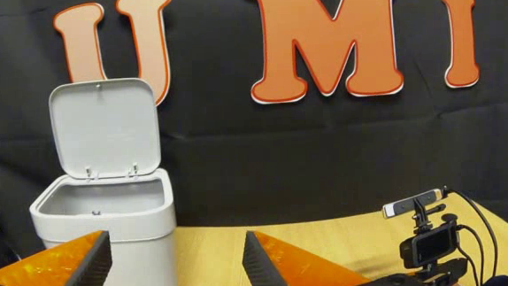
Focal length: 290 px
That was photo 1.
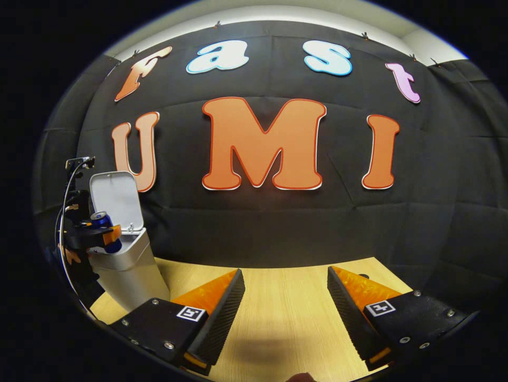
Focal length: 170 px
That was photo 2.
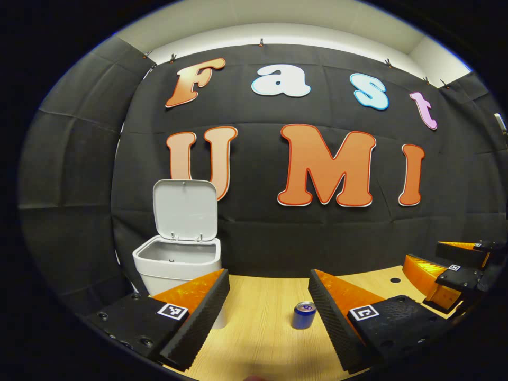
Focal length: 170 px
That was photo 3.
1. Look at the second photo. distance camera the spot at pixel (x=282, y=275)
59.1 cm, roughly.
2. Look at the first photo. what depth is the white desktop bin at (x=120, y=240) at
Close to 35.9 cm.
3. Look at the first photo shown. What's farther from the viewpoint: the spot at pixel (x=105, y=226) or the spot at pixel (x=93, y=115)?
The spot at pixel (x=93, y=115) is the more distant one.
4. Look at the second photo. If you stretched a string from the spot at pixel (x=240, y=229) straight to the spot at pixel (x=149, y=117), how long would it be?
~58.7 cm
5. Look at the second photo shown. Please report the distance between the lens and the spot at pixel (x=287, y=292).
The spot at pixel (x=287, y=292) sits about 48.9 cm away.
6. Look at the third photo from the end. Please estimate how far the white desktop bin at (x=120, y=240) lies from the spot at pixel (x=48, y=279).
The distance is about 31.7 cm.
